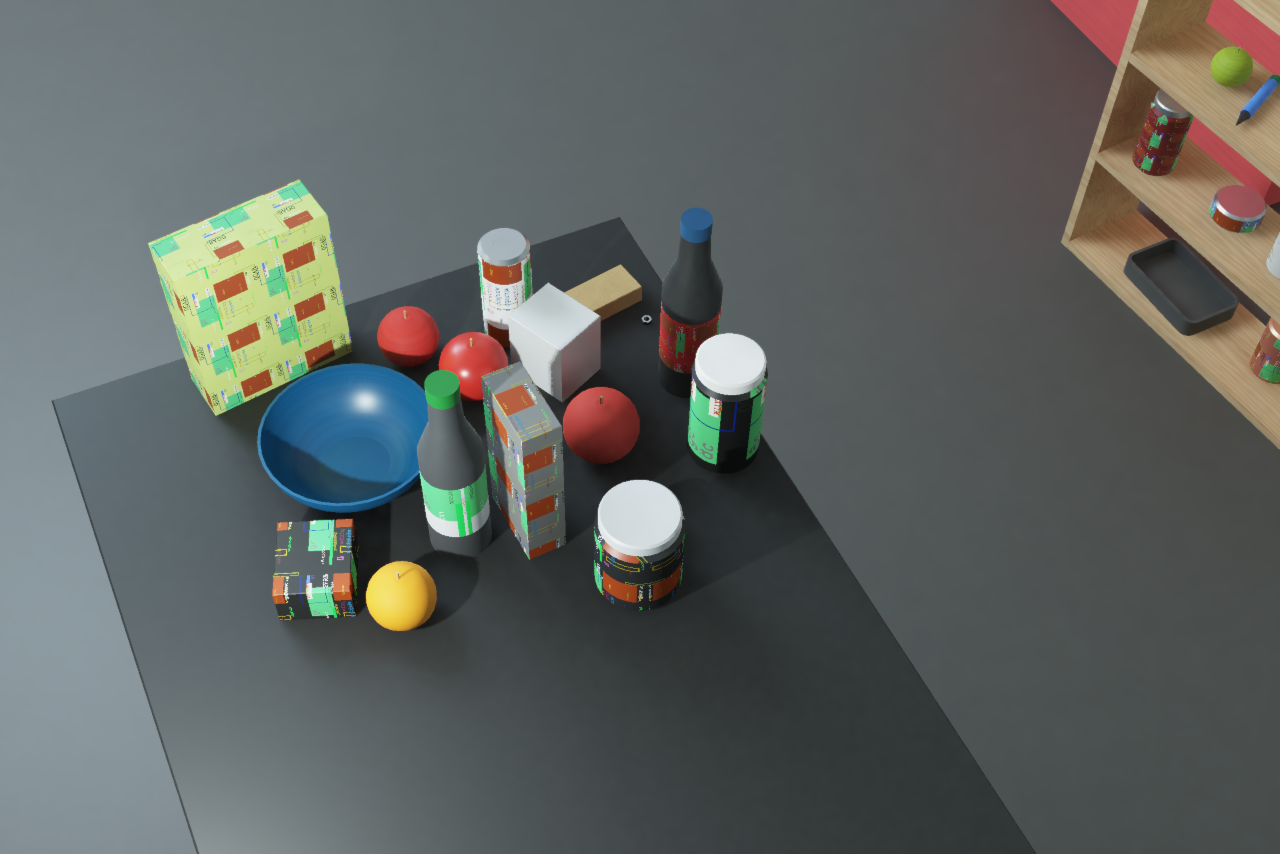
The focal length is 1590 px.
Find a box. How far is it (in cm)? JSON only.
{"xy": [254, 295], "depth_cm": 154.7}
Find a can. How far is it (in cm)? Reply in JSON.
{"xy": [503, 279], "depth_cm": 160.7}
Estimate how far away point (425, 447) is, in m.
1.418
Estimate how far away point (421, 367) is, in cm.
167.7
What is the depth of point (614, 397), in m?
1.569
